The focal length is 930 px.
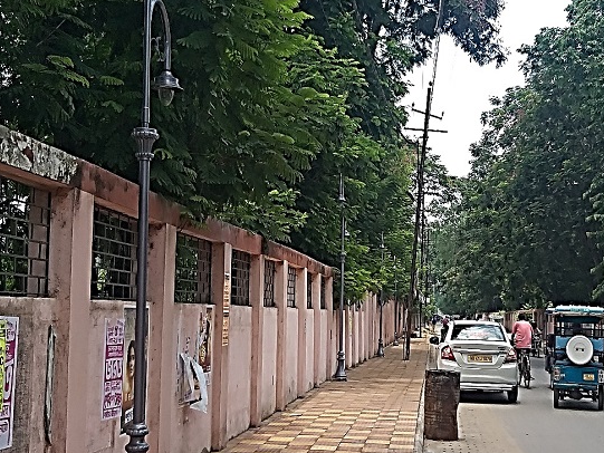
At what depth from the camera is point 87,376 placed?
7.42 m

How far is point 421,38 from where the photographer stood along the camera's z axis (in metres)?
29.3

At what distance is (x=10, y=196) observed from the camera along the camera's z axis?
675cm

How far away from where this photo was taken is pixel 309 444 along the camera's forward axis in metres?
12.1

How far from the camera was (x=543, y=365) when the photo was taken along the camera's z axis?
34.8 metres

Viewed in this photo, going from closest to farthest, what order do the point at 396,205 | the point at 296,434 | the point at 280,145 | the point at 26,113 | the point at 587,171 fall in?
the point at 26,113, the point at 280,145, the point at 296,434, the point at 396,205, the point at 587,171

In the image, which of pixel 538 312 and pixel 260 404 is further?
pixel 538 312

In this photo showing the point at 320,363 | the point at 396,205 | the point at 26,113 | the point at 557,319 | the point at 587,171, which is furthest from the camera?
the point at 587,171

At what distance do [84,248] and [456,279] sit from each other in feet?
193

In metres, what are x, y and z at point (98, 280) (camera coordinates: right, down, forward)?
(-1.80, 0.48, 8.34)

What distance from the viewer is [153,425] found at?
30.2 feet

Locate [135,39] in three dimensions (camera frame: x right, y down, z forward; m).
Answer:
(-1.60, -1.80, 9.06)

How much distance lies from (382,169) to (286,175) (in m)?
17.6

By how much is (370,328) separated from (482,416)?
22.3m

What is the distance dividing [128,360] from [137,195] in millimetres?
1535

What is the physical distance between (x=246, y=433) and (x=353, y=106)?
11132mm

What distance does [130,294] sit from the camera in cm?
911

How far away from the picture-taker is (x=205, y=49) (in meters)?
8.61

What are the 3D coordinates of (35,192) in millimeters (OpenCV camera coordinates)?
(-1966, -250, 6963)

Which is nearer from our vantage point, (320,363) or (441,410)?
(441,410)

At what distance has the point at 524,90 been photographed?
4355cm

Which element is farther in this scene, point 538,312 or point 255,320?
point 538,312

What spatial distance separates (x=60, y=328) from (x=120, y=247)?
1934 mm
